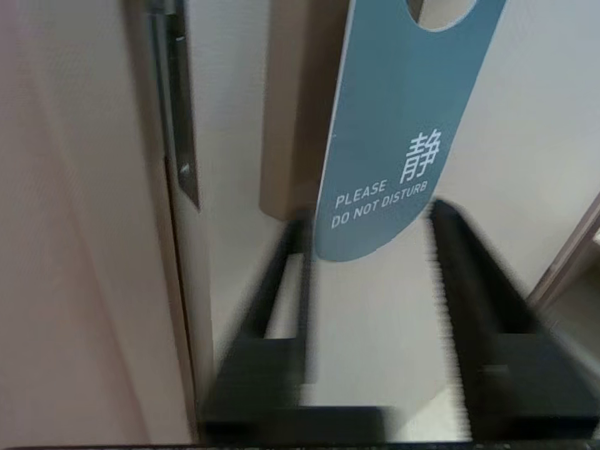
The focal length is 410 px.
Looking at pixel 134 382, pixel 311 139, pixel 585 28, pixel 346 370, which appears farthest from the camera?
pixel 346 370

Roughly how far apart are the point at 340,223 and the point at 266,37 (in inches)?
3.41

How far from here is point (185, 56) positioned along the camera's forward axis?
16.4 centimetres

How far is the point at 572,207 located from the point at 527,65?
1.771 ft

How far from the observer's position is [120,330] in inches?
9.98

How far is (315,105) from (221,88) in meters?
0.042

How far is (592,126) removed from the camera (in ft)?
1.791

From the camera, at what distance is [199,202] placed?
0.209 meters

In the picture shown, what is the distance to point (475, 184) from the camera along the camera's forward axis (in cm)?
42.5

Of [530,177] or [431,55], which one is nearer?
[431,55]

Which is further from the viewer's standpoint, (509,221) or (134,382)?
(509,221)

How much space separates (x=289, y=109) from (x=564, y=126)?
1.490 feet

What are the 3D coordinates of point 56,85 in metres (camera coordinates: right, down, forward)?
(-0.091, -0.052, 0.161)

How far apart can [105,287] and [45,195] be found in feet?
0.196

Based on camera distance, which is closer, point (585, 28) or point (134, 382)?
point (134, 382)

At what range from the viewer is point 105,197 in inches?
7.79

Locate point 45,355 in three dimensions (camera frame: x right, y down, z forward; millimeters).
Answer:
(-152, 79, 255)

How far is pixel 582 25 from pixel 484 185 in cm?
17.6

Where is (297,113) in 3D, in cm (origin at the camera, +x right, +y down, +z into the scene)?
(-0.1, -5.1, 18.6)

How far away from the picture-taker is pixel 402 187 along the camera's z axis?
0.677ft

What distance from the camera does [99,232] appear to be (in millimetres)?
208

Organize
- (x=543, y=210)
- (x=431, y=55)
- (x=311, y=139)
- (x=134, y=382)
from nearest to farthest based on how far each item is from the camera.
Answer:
1. (x=431, y=55)
2. (x=311, y=139)
3. (x=134, y=382)
4. (x=543, y=210)

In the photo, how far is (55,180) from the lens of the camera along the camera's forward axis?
7.42 inches
